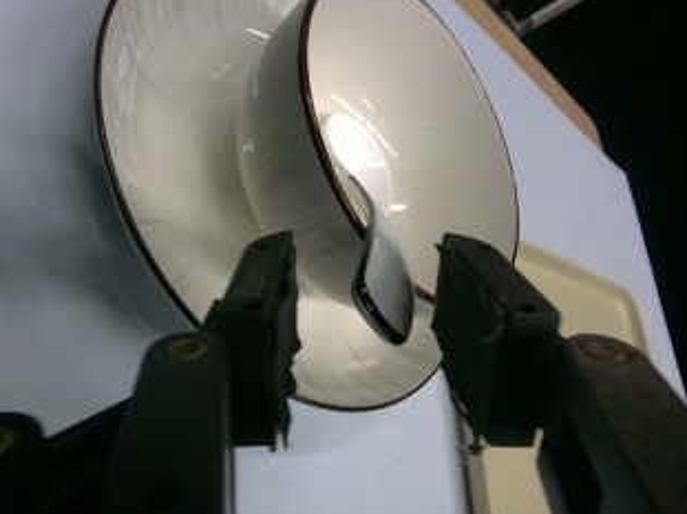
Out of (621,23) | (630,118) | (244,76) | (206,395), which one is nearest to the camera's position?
(206,395)

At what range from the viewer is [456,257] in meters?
0.096

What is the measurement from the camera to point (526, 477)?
11.20 inches

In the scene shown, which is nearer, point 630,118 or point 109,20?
point 109,20

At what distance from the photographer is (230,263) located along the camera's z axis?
162 millimetres

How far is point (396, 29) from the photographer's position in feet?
0.569

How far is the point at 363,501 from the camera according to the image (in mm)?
187

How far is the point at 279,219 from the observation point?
0.438 feet

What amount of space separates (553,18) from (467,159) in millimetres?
1584

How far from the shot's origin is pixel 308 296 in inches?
7.22

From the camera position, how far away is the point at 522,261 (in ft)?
1.178

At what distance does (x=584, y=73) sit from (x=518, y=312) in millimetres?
1485

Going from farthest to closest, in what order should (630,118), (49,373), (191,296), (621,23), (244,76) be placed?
(621,23), (630,118), (244,76), (191,296), (49,373)

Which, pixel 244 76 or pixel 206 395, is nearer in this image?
pixel 206 395

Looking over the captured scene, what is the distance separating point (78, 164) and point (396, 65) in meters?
0.118

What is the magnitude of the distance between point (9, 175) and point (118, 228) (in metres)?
0.032

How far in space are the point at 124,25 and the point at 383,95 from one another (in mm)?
97

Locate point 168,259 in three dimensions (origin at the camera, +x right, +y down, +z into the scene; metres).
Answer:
(-0.052, 0.001, 0.141)

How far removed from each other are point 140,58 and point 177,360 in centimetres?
11.9

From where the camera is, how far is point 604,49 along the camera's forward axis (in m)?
1.314

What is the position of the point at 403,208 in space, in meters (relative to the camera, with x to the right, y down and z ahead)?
(0.025, -0.020, 0.203)

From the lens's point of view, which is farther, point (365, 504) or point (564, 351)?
point (365, 504)

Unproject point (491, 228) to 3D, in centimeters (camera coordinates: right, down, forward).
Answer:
(5.6, -1.1, 18.6)
